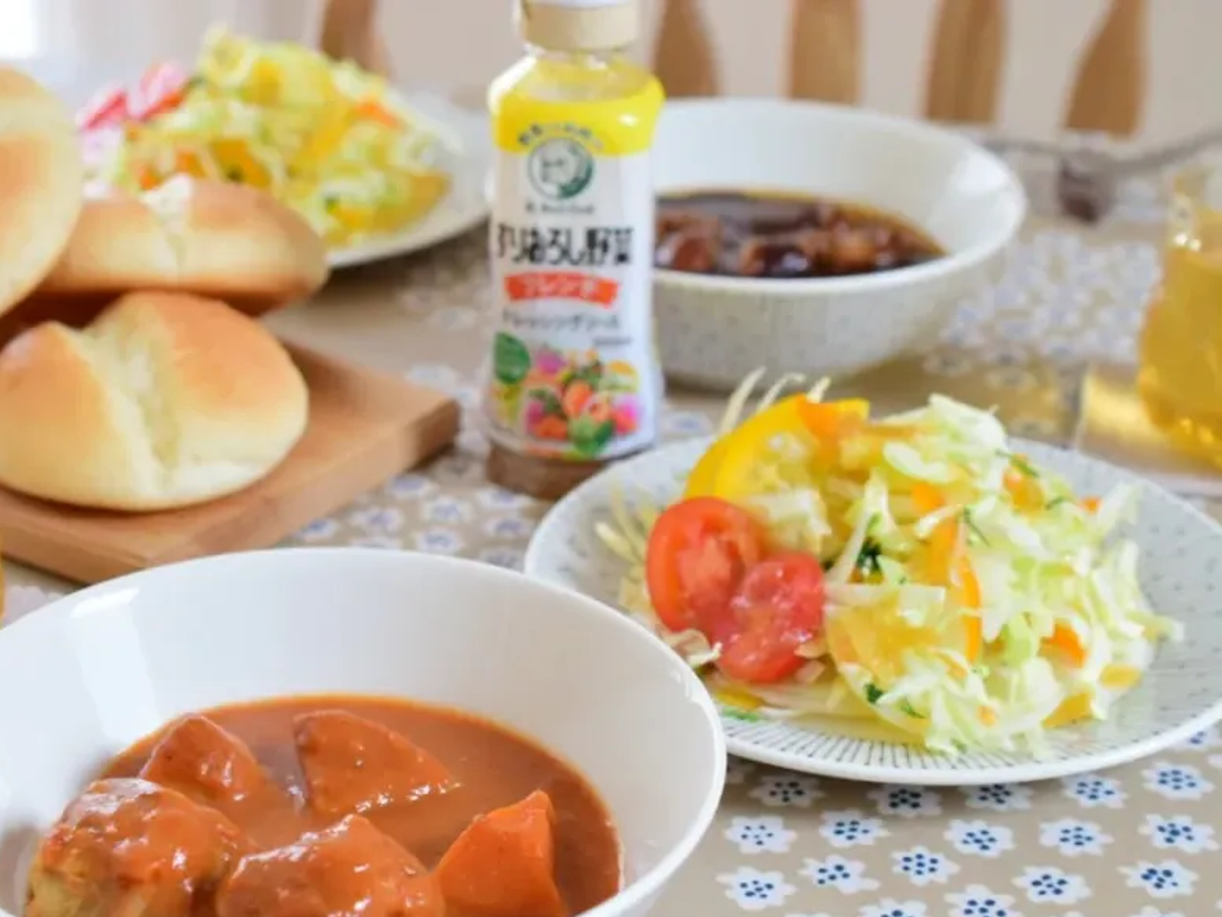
the salad greens on plate at pixel 890,574 longest visible dimension: 17.6 centimetres.
